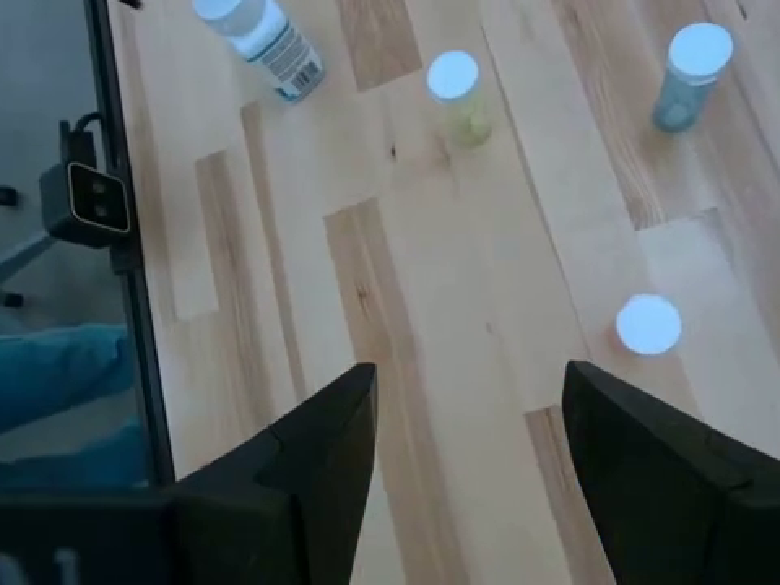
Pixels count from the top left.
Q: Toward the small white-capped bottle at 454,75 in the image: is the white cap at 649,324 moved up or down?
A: Up
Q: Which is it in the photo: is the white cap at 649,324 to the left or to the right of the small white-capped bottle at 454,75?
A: Right
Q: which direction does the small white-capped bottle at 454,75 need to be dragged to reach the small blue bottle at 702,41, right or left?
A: Right
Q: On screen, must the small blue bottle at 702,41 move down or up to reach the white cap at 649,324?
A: Down
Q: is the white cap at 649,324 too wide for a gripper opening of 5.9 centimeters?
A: No
